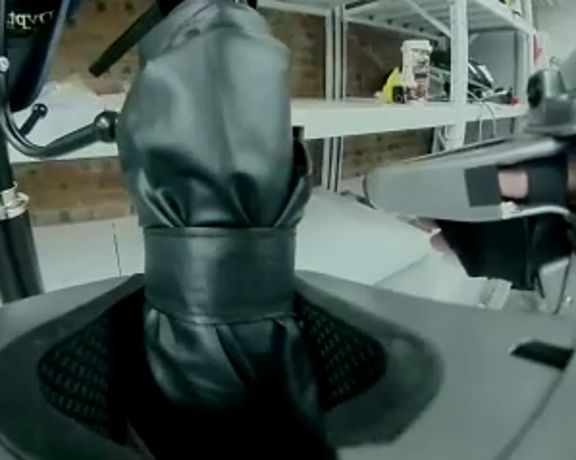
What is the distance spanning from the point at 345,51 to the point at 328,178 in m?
0.607

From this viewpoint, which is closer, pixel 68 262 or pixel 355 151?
pixel 68 262

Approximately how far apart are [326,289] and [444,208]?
0.270 feet

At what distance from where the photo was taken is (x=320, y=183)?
1.473 m

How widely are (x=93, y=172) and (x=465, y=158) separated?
1.069 m

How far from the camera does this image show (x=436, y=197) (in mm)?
153

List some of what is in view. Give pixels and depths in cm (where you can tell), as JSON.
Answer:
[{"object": "dark soft bag", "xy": [24, 0], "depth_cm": 14.4}, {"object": "folded umbrella", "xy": [205, 143]}]

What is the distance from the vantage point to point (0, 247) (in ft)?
0.598

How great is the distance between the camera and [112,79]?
755mm

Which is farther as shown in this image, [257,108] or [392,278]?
[392,278]

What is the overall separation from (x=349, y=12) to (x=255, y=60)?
1439mm

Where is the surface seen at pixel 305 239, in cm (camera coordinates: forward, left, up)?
(99.2, -5.6, -3.2)

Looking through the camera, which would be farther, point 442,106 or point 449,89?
point 449,89

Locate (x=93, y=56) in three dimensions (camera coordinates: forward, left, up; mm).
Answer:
(686, 626, 545)

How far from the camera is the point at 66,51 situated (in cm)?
62.5

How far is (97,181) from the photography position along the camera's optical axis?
2.918ft

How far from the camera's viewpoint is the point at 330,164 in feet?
4.617

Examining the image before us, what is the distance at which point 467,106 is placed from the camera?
2.907 ft
